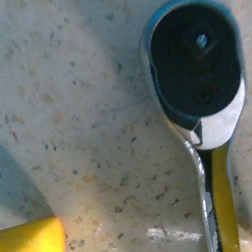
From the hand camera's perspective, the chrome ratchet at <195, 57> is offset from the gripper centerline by 6.3 cm up.
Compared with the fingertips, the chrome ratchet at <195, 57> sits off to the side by 0.9 cm to the right.
